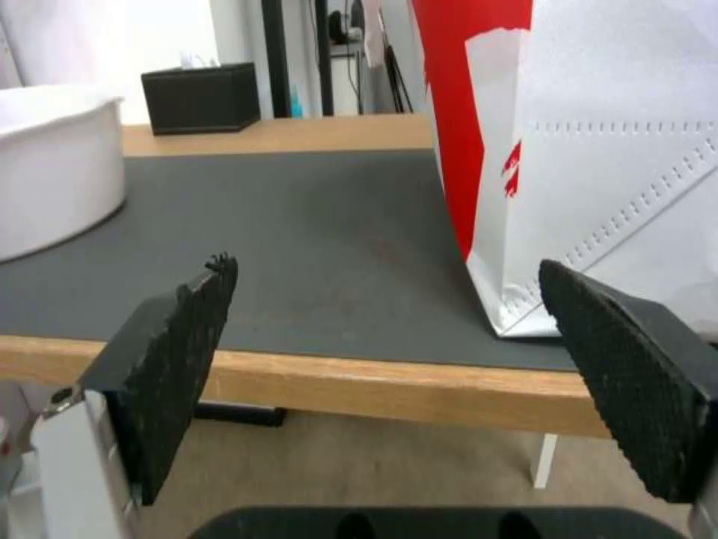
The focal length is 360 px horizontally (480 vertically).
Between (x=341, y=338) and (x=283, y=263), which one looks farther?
(x=283, y=263)

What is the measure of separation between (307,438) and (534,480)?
684 millimetres

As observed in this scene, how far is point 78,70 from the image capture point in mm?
897

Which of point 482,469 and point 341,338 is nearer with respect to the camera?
point 341,338

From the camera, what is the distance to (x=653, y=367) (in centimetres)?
7.9

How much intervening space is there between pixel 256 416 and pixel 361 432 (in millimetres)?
357

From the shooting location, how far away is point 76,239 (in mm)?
410

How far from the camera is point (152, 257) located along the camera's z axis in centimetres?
36.9

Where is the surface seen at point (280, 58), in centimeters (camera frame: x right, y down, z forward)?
(-21.2, -41.5, 94.9)

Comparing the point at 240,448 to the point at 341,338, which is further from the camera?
the point at 240,448

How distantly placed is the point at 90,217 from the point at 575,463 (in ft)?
4.04

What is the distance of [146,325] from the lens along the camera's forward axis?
3.50 inches

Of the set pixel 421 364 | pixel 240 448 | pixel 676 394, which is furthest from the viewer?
pixel 240 448

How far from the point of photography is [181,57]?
33.87 inches

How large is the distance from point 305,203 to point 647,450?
401 mm

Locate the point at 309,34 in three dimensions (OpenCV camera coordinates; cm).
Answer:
(-20.5, -69.8, 143.3)

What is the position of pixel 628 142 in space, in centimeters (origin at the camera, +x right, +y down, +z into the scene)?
(15.0, -5.3, 20.2)

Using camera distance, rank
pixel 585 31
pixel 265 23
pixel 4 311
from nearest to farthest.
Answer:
pixel 585 31 → pixel 4 311 → pixel 265 23

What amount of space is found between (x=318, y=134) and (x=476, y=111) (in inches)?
20.70

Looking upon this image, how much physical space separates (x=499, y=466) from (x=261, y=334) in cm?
101.0

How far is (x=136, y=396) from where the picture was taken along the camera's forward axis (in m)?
0.08

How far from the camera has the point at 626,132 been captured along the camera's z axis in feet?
0.66

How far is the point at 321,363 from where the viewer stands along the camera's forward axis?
258 millimetres
